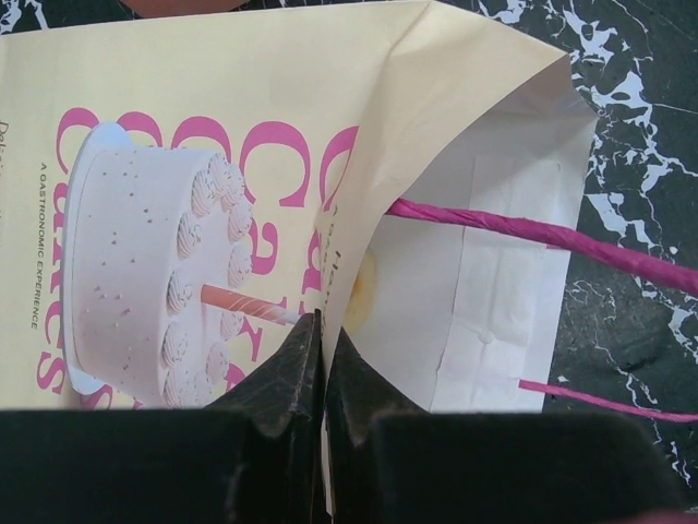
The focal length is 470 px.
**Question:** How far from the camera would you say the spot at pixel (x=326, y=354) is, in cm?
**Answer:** 11.0 centimetres

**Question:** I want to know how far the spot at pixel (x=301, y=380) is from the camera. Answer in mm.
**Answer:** 90 millimetres

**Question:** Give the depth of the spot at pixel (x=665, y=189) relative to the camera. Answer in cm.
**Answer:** 27.9 centimetres

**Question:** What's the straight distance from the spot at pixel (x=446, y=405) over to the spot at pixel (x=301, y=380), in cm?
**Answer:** 18.5 centimetres

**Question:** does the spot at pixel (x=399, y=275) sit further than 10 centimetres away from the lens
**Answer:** Yes

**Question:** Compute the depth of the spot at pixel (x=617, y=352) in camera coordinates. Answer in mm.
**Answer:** 286 millimetres

